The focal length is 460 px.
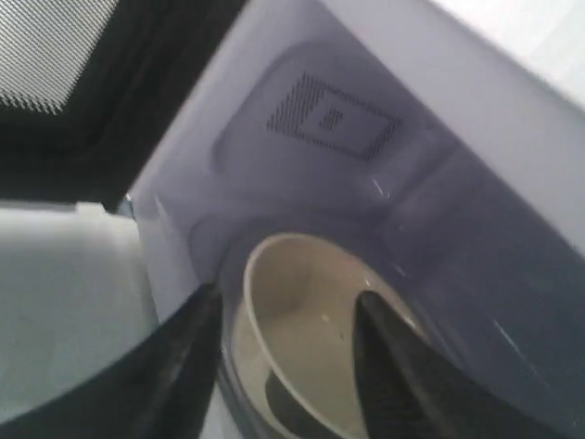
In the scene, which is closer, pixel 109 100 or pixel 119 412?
pixel 119 412

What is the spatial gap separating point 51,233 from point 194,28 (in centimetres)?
16.2

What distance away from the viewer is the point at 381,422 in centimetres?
9.3

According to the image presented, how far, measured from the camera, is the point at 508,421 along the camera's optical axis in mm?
68

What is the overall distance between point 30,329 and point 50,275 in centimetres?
4.0

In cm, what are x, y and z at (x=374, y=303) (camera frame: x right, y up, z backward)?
(1.9, -2.0, -11.0)

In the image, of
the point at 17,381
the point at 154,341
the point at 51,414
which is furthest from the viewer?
the point at 17,381

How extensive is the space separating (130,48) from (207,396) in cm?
23.4

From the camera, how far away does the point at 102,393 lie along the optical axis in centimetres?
6.9

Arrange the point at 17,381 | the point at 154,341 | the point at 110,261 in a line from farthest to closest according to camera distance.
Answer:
the point at 110,261
the point at 17,381
the point at 154,341

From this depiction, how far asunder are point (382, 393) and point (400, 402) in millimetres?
12

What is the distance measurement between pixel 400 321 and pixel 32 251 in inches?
10.24

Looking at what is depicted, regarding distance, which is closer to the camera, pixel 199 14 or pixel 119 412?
pixel 119 412

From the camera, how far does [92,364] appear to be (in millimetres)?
255

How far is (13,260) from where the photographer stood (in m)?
0.272

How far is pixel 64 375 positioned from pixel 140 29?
0.642 ft

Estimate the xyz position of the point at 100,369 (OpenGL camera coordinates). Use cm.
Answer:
(-10.5, -8.2, -25.5)

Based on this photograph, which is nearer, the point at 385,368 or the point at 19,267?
the point at 385,368

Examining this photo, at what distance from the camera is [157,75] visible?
0.273m

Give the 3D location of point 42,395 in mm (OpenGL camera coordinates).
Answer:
(-123, -86, -229)

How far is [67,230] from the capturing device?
12.20 inches

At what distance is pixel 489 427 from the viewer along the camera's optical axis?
0.216 feet

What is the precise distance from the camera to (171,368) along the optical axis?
7.8cm
